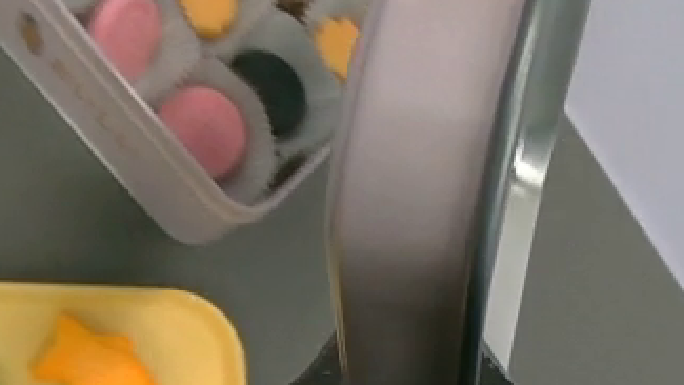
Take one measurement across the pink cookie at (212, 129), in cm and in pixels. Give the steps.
Actual span ≈ 4.3 cm
Opposite edges: (179, 90), (239, 160)
Span in pixels = √((239 - 179)² + (160 - 90)²) = 92 px
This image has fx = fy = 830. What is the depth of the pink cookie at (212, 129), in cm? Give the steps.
Depth = focal length × actual span / span in pixels = 830 × 4.3 / 92 = 38.8 cm
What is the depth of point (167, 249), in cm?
38.9
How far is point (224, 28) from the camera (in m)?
0.420
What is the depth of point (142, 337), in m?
0.365
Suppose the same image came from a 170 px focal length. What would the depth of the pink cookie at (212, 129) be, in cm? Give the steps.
Depth = focal length × actual span / span in pixels = 170 × 4.3 / 92 = 7.9 cm
